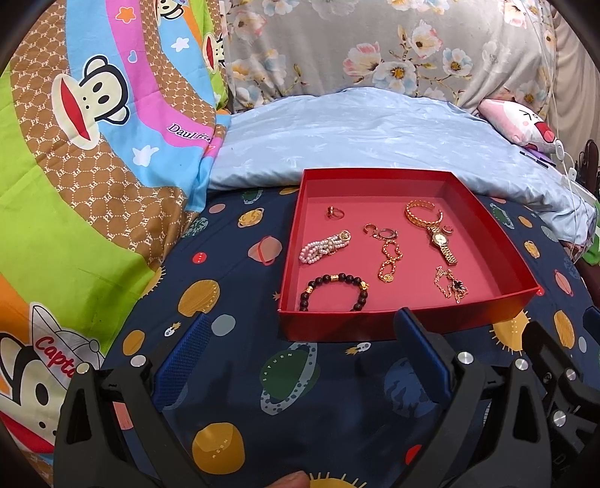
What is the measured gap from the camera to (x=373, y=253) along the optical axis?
254 mm

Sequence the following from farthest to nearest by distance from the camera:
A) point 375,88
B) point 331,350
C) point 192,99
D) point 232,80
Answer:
1. point 375,88
2. point 232,80
3. point 192,99
4. point 331,350

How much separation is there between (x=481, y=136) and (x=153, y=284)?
3.323ft

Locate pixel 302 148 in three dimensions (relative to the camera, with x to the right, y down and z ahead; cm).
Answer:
(0.4, -19.1, 43.3)

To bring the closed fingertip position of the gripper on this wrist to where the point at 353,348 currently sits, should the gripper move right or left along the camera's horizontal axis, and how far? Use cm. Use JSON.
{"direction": "right", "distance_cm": 4.4}

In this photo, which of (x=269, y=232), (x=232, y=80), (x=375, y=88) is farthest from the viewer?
(x=375, y=88)

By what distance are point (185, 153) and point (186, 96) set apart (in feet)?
0.869

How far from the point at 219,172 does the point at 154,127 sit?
0.216 meters

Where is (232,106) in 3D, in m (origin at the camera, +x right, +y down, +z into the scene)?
(-0.313, -0.636, 0.897)

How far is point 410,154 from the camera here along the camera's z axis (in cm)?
39.3

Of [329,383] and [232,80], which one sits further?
[232,80]

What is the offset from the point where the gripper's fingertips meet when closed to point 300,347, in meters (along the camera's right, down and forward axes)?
(0.000, 0.052, 0.051)

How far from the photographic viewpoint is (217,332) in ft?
0.648

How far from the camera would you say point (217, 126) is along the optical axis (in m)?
0.562

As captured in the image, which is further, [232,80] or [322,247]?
[232,80]

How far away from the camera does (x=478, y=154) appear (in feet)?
1.385

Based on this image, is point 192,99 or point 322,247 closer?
point 322,247

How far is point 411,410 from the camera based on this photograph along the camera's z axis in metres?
0.124

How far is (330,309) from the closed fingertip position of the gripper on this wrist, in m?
0.083

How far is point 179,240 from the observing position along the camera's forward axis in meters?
0.323

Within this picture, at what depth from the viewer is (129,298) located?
228 mm

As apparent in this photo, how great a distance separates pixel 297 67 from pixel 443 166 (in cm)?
88.6

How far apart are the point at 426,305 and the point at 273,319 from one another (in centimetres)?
14.7

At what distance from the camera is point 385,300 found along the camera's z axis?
20.5 centimetres

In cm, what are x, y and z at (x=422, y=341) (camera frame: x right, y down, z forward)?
(5.0, 4.0, 7.9)

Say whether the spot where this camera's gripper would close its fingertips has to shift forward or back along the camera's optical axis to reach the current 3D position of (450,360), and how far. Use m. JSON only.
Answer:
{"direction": "back", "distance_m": 0.067}

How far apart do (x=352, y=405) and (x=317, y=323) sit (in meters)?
0.071
